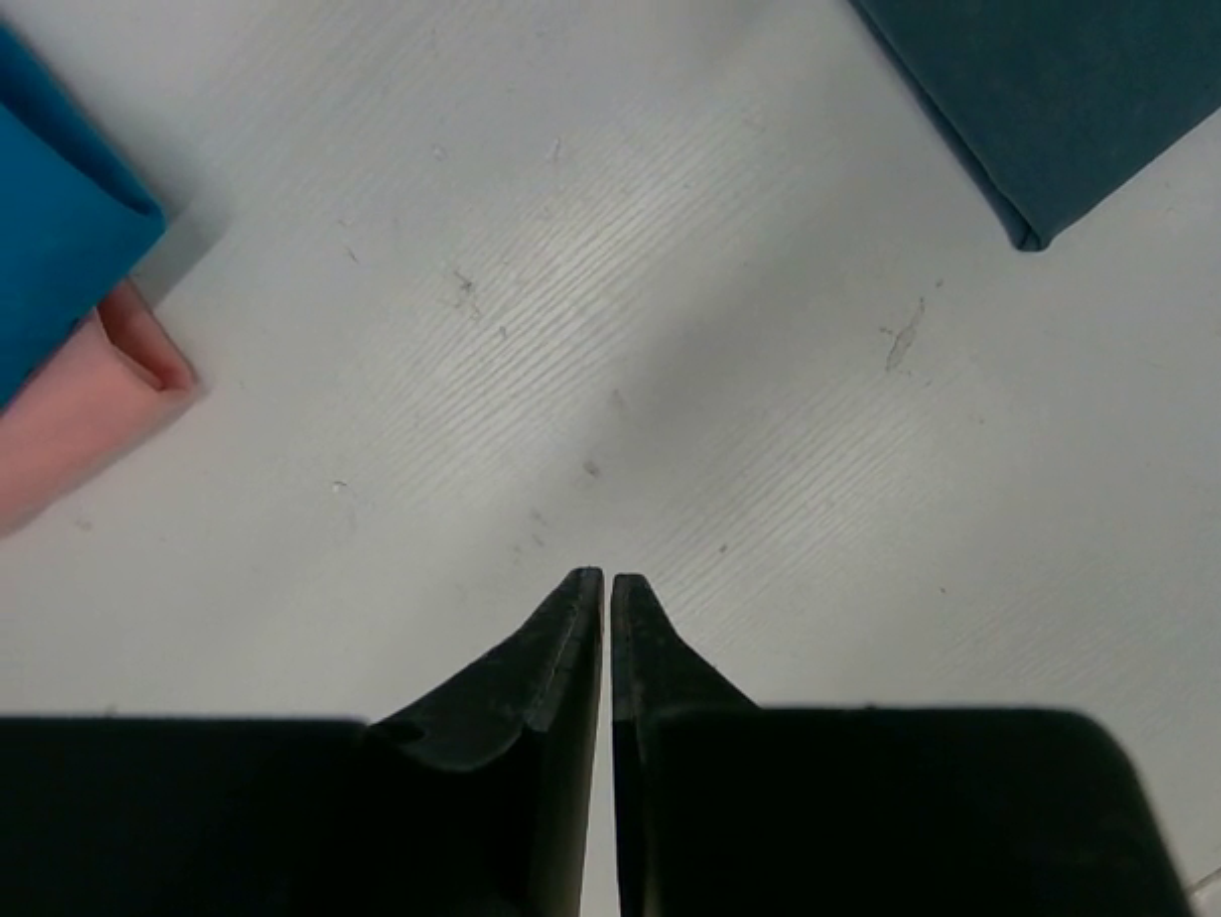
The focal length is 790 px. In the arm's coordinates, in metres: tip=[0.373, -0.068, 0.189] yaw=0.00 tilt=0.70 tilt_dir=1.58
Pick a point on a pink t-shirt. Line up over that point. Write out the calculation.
Pink t-shirt: at (83, 414)
Where the gripper would land: (626, 461)
Error right in the image ≈ -0.195 m
Error up in the image ≈ 0.022 m
Image right, in the arm's axes = (cos(yaw), sin(yaw)) = (cos(0.00), sin(0.00)) = (1.000, 0.000)
Image up, in the arm's axes = (-sin(yaw), cos(yaw)) = (0.000, 1.000)
Move = error right · image right + error up · image up = -0.195 · (1.000, 0.000) + 0.022 · (0.000, 1.000) = (-0.195, 0.022) m
New position = tip + move = (0.373, -0.068) + (-0.195, 0.022) = (0.178, -0.046) m
Distance to move = √((-0.195)² + 0.022²) = 0.196 m
Lined up already (within 0.02 m)? 0.196 ≥ 0.02, so no
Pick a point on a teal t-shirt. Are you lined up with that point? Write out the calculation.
Teal t-shirt: at (49, 222)
Where the gripper would land: (626, 461)
Error right in the image ≈ -0.179 m
Error up in the image ≈ 0.084 m
Image right, in the arm's axes = (cos(yaw), sin(yaw)) = (cos(0.00), sin(0.00)) = (1.000, 0.000)
Image up, in the arm's axes = (-sin(yaw), cos(yaw)) = (0.000, 1.000)
Move = error right · image right + error up · image up = -0.179 · (1.000, 0.000) + 0.084 · (0.000, 1.000) = (-0.179, 0.084) m
New position = tip + move = (0.373, -0.068) + (-0.179, 0.084) = (0.194, 0.016) m
Distance to move = √((-0.179)² + 0.084²) = 0.198 m
Lined up (within 0.02 m)? 0.198 ≥ 0.02, so no
